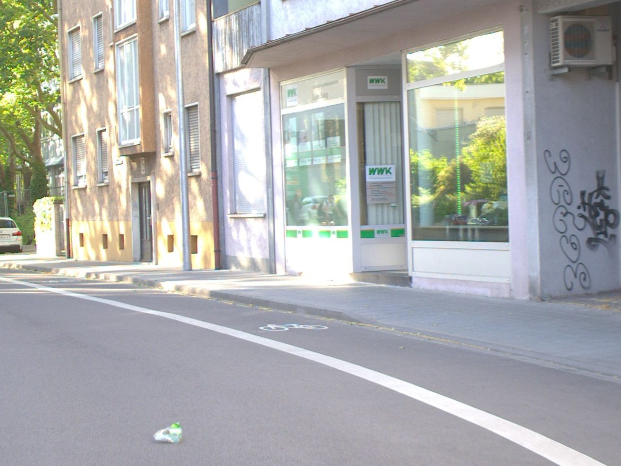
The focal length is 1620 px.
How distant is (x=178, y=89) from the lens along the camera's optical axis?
36043mm

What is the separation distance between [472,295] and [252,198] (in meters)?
11.8

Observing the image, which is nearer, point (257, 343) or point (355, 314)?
point (257, 343)

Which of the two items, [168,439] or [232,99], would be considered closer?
[168,439]

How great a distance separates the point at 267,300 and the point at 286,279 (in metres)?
2.43

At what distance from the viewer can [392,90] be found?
25.6 meters

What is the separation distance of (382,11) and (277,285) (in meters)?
4.65

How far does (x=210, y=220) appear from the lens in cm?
3387

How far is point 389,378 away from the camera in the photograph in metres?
12.9

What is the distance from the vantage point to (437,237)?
22849 millimetres

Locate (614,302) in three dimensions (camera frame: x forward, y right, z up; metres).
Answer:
(18.07, 3.39, -0.76)

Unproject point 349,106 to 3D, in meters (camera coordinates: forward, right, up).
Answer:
(26.17, 0.62, 2.03)

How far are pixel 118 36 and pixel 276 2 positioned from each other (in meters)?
12.9

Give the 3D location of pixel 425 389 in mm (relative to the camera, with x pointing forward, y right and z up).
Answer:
(12166, 866, -1167)

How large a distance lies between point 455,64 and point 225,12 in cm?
1094

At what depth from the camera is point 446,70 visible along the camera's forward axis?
22.3 meters

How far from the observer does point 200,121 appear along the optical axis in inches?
1357

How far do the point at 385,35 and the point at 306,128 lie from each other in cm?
403

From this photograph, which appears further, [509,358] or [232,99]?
[232,99]

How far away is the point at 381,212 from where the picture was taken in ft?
84.4

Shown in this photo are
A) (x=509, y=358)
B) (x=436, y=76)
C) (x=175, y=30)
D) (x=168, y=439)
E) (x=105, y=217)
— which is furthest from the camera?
(x=105, y=217)

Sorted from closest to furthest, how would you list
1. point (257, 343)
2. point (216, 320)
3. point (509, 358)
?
1. point (509, 358)
2. point (257, 343)
3. point (216, 320)

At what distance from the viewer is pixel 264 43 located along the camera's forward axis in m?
26.8
